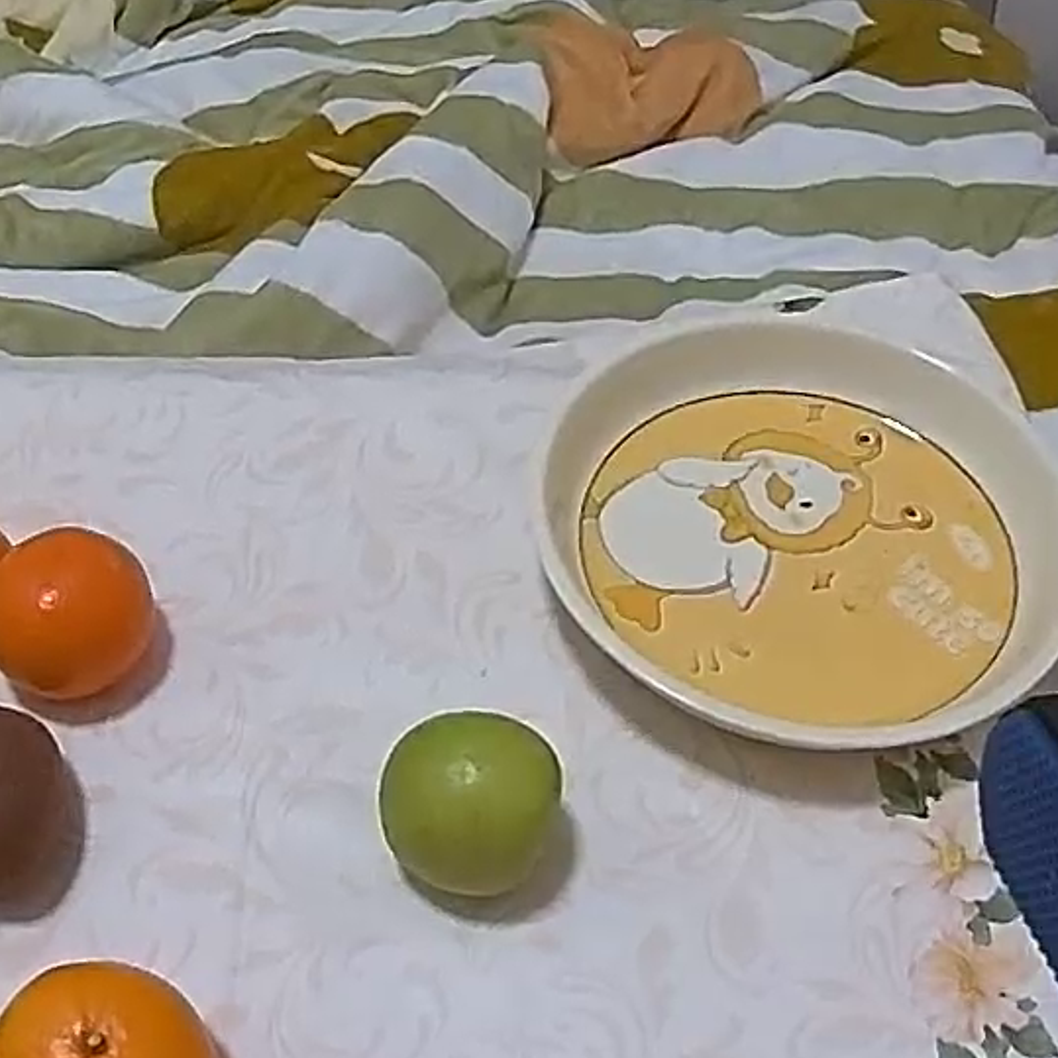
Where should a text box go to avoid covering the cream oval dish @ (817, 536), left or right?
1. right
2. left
2

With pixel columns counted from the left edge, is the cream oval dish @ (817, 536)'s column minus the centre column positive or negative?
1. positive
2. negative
1

